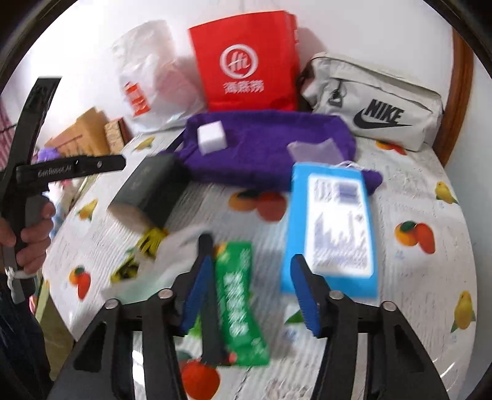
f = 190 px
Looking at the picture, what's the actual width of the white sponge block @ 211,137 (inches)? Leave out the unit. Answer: 2.2
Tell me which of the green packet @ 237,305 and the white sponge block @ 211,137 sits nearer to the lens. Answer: green packet
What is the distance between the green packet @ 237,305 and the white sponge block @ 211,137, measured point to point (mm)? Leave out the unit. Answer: 299
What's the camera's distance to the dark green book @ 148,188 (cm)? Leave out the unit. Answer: 23.1
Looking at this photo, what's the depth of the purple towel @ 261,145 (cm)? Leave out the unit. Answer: 35.4
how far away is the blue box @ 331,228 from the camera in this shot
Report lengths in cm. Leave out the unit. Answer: 16.4
